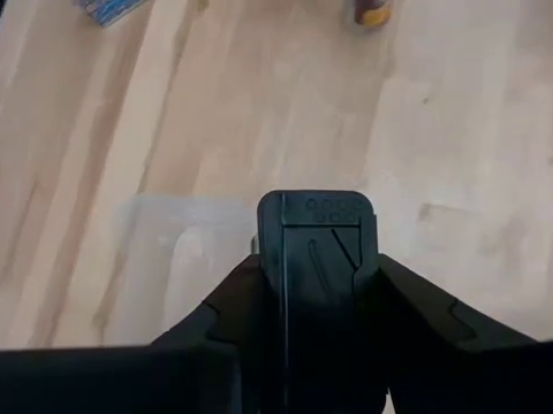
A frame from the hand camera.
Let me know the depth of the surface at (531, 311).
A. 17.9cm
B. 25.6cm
B
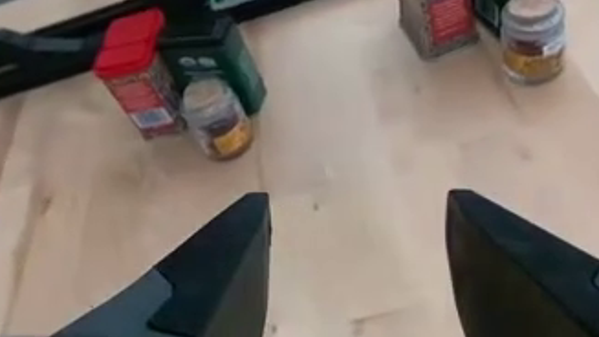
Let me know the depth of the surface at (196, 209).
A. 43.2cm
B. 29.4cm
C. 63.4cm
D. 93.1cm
A
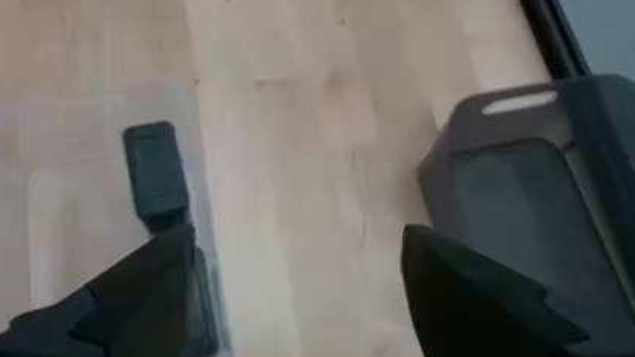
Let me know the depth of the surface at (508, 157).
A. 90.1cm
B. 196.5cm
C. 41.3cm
C
